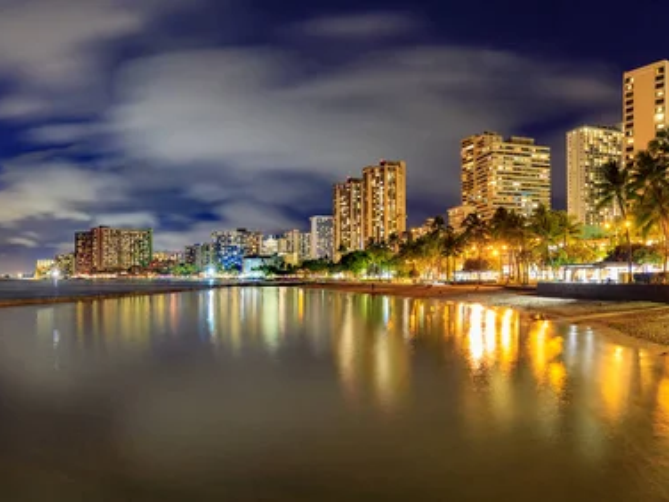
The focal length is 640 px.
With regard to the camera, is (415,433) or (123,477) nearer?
(123,477)

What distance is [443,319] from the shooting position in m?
42.1

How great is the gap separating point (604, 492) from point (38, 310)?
58244 millimetres

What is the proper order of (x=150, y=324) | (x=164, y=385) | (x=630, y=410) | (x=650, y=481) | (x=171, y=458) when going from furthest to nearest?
1. (x=150, y=324)
2. (x=164, y=385)
3. (x=630, y=410)
4. (x=171, y=458)
5. (x=650, y=481)

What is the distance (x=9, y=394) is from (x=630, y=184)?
166 ft

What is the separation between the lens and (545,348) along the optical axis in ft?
81.7

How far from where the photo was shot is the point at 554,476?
9.74 meters

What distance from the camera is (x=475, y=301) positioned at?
6222 centimetres

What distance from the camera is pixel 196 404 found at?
15799 mm

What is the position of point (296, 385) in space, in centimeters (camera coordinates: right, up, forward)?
(-111, -388, 1841)

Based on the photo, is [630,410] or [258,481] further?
[630,410]

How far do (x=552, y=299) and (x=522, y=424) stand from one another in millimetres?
42974

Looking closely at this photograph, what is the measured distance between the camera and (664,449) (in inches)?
427

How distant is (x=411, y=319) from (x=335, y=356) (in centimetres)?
1933

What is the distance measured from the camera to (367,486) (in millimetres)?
9493

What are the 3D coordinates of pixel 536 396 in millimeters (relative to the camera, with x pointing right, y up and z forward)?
(4911, -3535, 15722)

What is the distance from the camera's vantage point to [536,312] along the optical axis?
1689 inches

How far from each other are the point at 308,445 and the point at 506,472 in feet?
12.0

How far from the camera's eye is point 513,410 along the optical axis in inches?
562

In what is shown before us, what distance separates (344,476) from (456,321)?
31.1 m

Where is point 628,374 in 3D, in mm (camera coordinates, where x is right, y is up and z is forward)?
(8271, -3481, 18224)

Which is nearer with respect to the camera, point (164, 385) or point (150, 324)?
point (164, 385)

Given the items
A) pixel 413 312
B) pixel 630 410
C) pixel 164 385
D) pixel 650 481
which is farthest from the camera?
pixel 413 312
